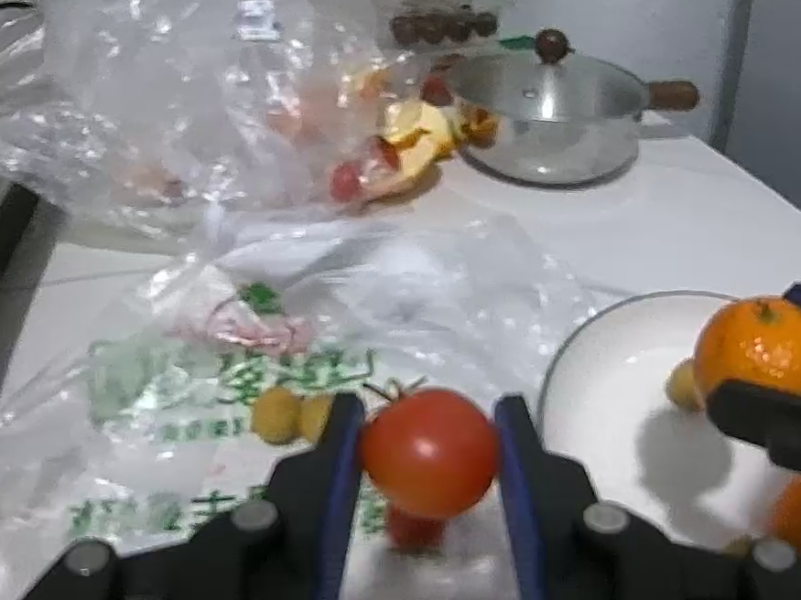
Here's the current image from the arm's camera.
- Quick one: tapping the held mandarin near (760,348) to move it farther from the red tomato near (430,453). left or right side, as seen in the image?
- left
- Turning the photo upside down by flipping it top to bottom, on which side would the plate near (604,340) appear, right or left?
- right
- To set a block down between the held mandarin near (760,348) and the red tomato near (430,453) in the image, which side of the held mandarin near (760,348) should it go on, left or right?
- left
- To find the plate near (604,340) in a copy of this photo rotated 180 degrees, should you look on the right or left?
- left
